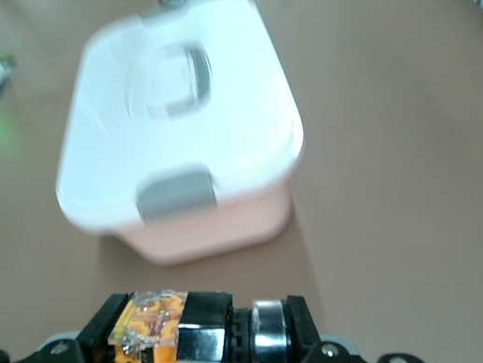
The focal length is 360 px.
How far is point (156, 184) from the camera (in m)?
0.308
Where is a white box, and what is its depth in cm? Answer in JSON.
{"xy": [180, 132], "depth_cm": 33.9}
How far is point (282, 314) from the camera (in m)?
0.130
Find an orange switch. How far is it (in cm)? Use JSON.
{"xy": [177, 347], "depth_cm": 11.8}
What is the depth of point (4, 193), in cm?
57.3
